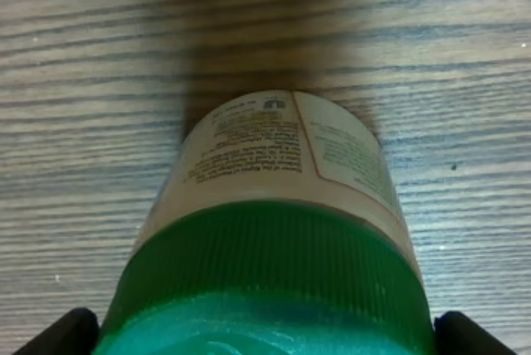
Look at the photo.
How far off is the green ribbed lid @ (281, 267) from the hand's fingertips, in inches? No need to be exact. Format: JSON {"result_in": 1}
